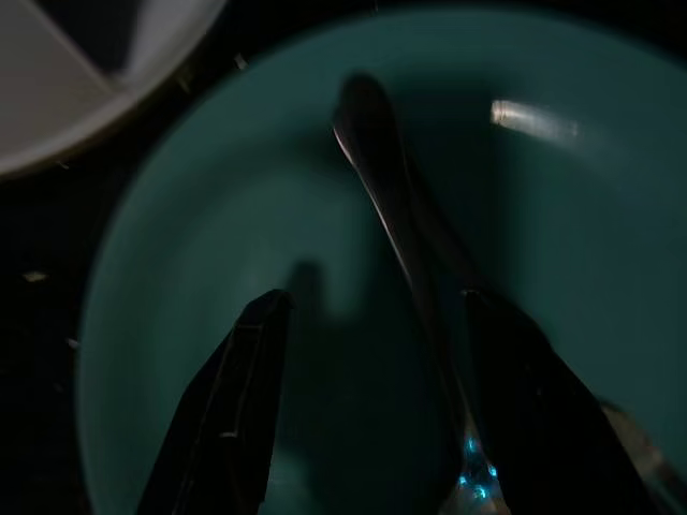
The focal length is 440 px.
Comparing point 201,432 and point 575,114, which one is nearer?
point 201,432

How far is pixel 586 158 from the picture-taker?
12.6 centimetres

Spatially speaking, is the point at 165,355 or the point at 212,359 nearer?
the point at 212,359

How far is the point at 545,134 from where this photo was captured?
128 millimetres

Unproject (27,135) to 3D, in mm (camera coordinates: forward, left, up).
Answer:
(139, 104, 38)

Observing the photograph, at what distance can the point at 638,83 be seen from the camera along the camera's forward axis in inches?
4.71

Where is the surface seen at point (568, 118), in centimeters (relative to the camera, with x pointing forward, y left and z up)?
(12.5, -6.3, 3.9)

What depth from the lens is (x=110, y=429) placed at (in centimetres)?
12.4

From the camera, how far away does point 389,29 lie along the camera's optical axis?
12.7 cm

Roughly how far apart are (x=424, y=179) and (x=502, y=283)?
3.9 cm

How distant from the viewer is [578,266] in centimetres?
12.6

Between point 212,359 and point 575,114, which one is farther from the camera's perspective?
point 575,114

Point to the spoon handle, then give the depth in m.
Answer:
[393,214], 0.128 m

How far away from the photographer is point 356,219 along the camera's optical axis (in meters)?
0.137

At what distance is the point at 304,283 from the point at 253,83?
2.48 inches

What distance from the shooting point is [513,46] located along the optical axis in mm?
125

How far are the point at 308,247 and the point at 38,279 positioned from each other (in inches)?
3.66
